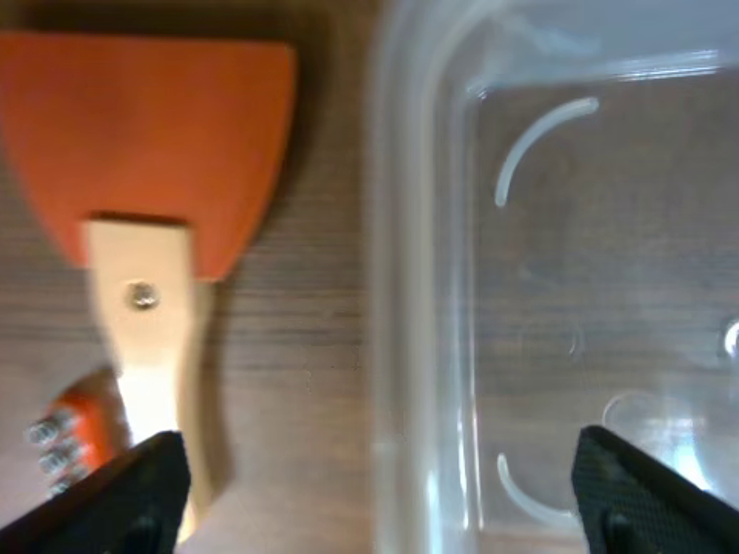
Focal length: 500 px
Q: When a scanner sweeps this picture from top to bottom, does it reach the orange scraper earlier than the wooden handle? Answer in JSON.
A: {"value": "yes"}
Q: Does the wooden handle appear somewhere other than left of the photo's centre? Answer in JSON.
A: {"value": "no"}
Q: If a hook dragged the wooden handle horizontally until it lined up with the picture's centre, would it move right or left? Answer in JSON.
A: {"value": "right"}
